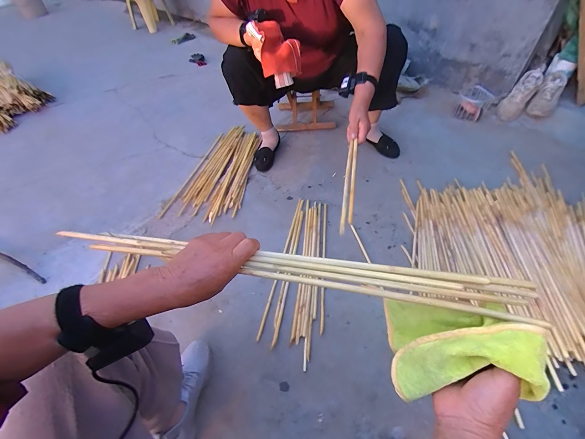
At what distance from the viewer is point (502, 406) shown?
0.838 ft

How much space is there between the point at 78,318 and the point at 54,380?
0.592 feet

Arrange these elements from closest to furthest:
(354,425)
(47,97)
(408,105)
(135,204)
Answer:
(354,425)
(135,204)
(408,105)
(47,97)

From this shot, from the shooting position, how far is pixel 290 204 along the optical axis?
1.060 m

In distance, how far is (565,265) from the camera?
789 millimetres

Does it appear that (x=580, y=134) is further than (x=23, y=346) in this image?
Yes

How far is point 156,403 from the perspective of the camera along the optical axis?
553 millimetres

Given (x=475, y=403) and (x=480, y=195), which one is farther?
(x=480, y=195)

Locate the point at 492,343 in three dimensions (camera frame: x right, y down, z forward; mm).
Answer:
(189, 117, 268)

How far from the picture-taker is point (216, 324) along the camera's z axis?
2.574 ft

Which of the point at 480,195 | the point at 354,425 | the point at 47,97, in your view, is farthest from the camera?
the point at 47,97

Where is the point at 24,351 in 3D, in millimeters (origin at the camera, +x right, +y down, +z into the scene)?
(-256, 127, 271)

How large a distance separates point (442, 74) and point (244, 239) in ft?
5.099

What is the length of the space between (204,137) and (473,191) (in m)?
1.417

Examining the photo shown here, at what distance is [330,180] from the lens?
44.48 inches

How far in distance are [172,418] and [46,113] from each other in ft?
6.257

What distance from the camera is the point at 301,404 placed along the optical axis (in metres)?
0.662

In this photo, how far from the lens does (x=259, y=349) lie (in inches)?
29.04

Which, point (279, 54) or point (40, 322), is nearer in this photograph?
point (40, 322)

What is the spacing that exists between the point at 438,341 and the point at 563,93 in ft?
4.950

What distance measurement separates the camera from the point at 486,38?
1.239m

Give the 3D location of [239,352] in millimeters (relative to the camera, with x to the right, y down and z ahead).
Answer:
(-137, 346, 737)

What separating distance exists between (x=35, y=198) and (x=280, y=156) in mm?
1055
